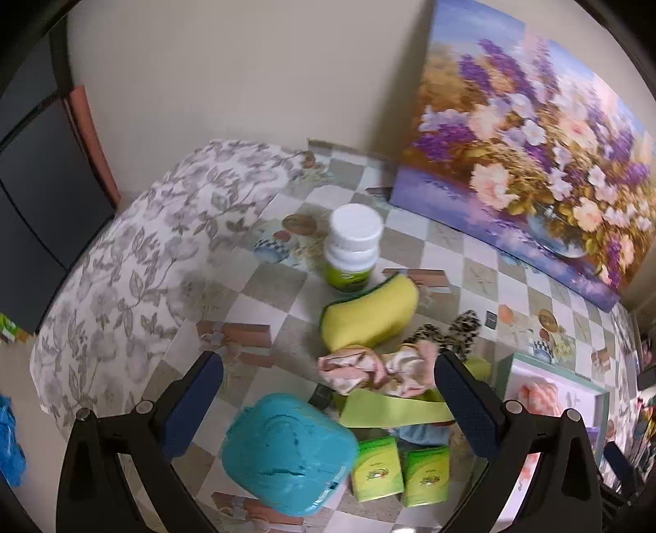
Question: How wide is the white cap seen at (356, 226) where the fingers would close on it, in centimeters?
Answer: 4.9 cm

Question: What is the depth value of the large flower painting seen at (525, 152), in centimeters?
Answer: 24.9 cm

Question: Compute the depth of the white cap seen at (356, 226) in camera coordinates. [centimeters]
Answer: 22.7 cm

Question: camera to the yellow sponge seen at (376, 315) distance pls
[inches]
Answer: 8.8 in

